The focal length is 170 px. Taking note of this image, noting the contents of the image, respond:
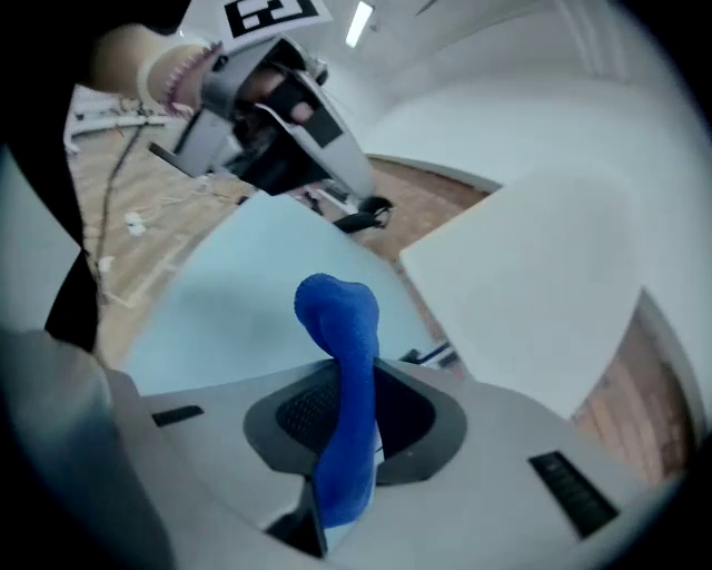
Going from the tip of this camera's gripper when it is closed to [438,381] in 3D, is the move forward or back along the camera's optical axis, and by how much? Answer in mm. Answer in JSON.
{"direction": "back", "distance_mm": 36}

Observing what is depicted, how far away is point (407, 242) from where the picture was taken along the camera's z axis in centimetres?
105.4

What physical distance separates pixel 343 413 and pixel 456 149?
1.35 meters

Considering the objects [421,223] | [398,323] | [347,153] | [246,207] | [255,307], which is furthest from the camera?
[421,223]

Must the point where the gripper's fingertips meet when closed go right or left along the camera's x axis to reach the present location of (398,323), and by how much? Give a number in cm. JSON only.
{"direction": "right", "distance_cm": 14.9}

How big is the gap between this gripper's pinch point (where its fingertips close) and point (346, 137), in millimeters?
144

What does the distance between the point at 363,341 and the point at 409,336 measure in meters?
0.51

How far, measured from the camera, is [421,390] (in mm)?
66

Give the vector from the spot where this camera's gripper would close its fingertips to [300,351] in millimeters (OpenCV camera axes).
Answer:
(-80, 57, 132)

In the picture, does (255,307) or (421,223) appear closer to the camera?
(255,307)

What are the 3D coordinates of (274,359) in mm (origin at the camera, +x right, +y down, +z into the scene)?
(-112, 107, 200)

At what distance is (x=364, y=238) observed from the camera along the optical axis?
146.8cm

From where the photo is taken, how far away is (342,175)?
0.345ft

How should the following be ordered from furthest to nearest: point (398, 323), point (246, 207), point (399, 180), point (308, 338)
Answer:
point (399, 180), point (398, 323), point (246, 207), point (308, 338)

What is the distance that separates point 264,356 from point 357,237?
4.799 feet

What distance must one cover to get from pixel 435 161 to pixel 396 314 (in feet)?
3.49

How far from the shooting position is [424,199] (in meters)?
1.09

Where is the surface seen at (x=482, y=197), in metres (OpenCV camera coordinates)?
(0.686, -0.450, 0.747)

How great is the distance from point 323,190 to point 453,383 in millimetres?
1474

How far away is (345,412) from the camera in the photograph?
91 millimetres

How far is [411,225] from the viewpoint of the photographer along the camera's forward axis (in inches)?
43.15

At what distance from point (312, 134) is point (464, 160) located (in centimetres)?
110.6

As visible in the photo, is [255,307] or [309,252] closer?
[255,307]

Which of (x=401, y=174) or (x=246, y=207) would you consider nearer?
(x=246, y=207)

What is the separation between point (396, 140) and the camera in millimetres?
1606

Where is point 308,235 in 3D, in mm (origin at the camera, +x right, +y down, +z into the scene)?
(-160, -144, 530)

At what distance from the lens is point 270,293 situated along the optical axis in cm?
27.2
